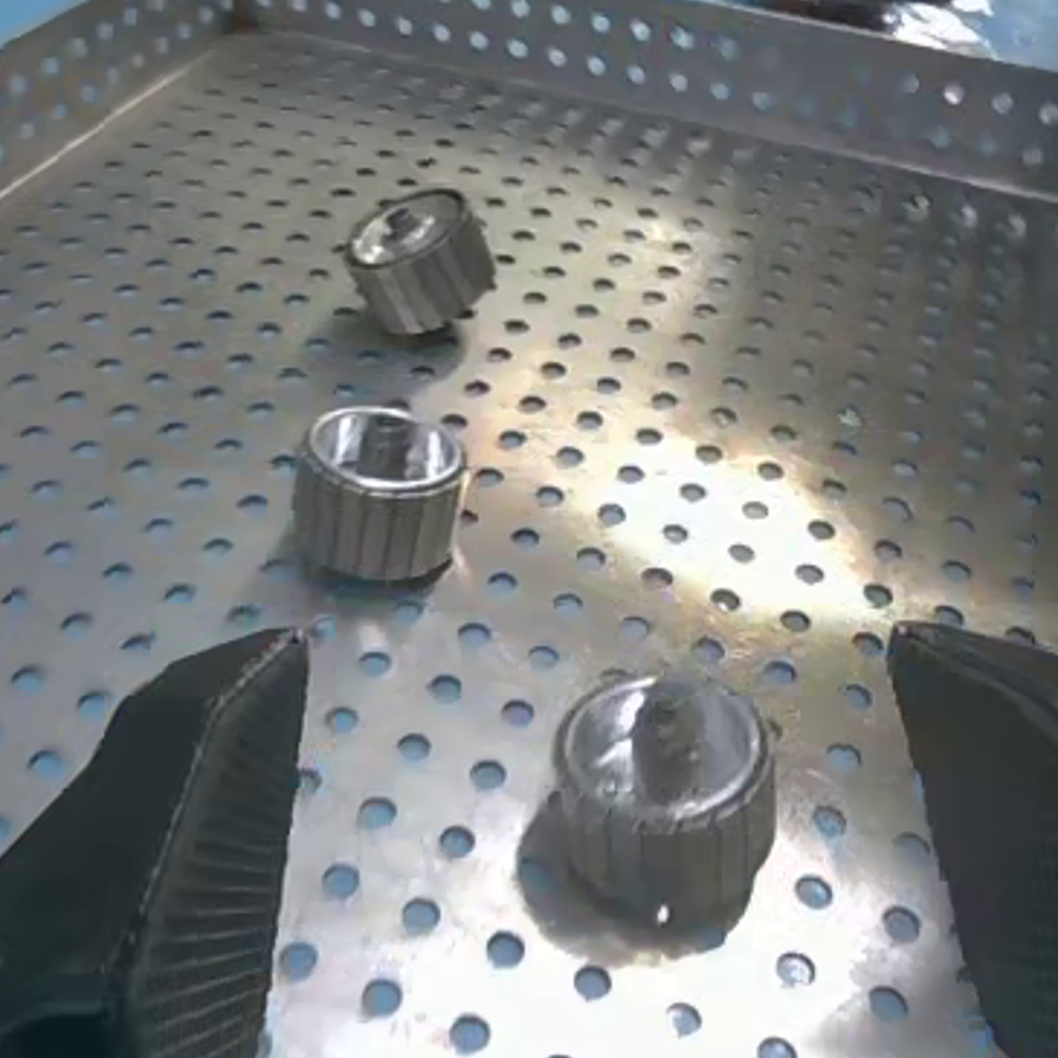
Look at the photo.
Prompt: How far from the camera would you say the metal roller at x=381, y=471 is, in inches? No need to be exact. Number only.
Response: 9

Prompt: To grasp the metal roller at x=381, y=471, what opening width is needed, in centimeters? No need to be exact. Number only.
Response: 3

